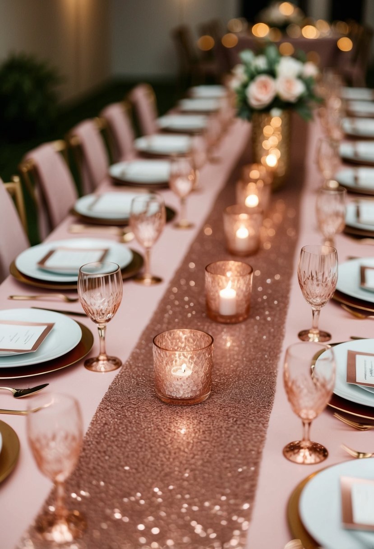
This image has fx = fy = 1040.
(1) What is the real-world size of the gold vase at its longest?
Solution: 0.22 m, roughly.
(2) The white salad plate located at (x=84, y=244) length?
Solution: About 0.25 m.
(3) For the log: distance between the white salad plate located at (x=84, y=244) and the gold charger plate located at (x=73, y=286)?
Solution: My estimate is 0.25 m.
